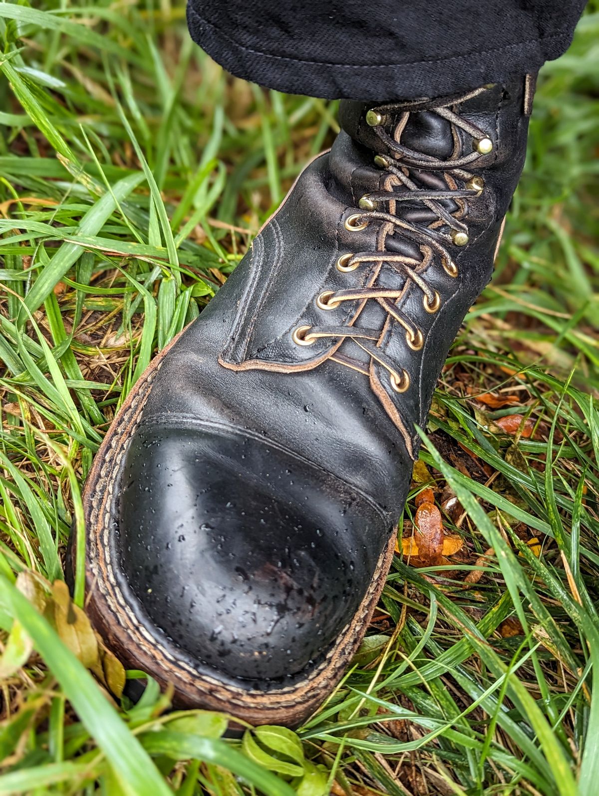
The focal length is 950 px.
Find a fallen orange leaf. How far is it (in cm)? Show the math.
Pixel: (415, 553)
Edge pixels: (395, 548), (463, 544)
Size in pixels = sqrt((463 - 395)^2 + (548 - 544)^2) = 68 px
Actual size: about 3.1 cm
Distance = focal length * actual size / size in pixels = 950 * 3.1 / 68 = 43.3 cm
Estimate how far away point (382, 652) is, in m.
0.405
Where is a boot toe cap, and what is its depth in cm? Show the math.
Pixel: (238, 552)
Edge pixels: (131, 447), (331, 642)
Size in pixels = sqrt((331 - 131)^2 + (642 - 447)^2) = 279 px
Actual size: about 10.6 cm
Distance = focal length * actual size / size in pixels = 950 * 10.6 / 279 = 36.1 cm
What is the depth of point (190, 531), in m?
0.356
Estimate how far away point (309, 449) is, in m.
0.379
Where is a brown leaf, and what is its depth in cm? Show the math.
Pixel: (74, 625)
Edge pixels: (53, 583), (93, 665)
Size in pixels = sqrt((93 - 53)^2 + (665 - 583)^2) = 91 px
Actual size: about 3.4 cm
Distance = focal length * actual size / size in pixels = 950 * 3.4 / 91 = 35.5 cm
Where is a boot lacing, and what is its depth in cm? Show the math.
Pixel: (407, 230)
Edge pixels: (355, 368), (450, 99)
Size in pixels = sqrt((450 - 355)^2 + (368 - 99)^2) = 285 px
Actual size: about 12.2 cm
Distance = focal length * actual size / size in pixels = 950 * 12.2 / 285 = 40.7 cm
